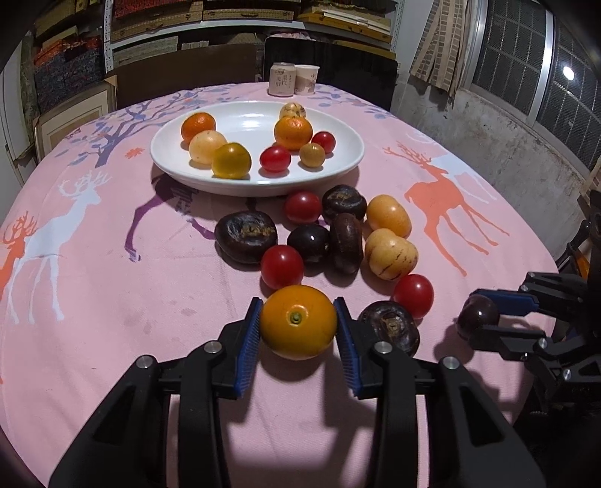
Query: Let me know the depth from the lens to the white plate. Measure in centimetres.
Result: About 31.8 centimetres.
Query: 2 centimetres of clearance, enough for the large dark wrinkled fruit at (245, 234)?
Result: no
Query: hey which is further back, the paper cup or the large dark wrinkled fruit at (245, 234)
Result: the paper cup
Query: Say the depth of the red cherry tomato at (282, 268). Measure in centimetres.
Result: About 13.7 centimetres from the camera.
